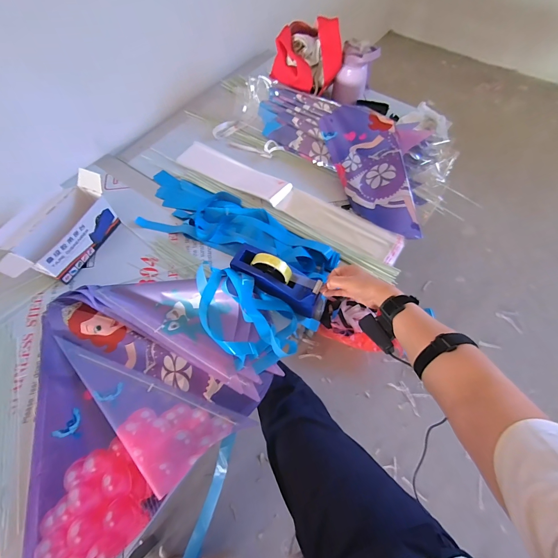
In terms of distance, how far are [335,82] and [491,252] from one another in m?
0.965

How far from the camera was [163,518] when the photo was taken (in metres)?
0.877

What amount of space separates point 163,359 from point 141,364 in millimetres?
46

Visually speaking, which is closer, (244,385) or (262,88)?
(244,385)

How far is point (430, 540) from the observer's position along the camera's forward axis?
1.295ft

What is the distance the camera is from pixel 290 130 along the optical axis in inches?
35.87

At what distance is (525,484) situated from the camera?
8.85 inches

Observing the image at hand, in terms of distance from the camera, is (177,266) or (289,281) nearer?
(289,281)

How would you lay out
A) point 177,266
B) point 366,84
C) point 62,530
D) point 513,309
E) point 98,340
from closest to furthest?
point 62,530 → point 98,340 → point 177,266 → point 366,84 → point 513,309

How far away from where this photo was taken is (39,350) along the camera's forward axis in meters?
0.640

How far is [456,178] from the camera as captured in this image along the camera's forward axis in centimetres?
156.7

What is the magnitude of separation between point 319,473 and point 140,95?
126.9 centimetres

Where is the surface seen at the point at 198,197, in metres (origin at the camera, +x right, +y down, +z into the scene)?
(-0.230, -0.233, 0.837)

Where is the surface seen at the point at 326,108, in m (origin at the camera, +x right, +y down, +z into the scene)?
(0.146, -0.526, 0.906)

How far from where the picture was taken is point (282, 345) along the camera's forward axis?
0.632 m

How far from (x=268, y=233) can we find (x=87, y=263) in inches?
18.08

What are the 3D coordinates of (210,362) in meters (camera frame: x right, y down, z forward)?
(-0.142, 0.173, 0.606)

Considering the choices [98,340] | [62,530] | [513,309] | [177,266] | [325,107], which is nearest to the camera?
[62,530]

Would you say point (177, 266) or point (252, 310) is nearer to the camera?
point (252, 310)

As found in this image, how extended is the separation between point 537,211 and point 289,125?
1315 millimetres

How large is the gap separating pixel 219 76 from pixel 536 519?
151.1cm

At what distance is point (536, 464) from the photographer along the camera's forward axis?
0.226 metres

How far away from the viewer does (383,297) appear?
506 mm
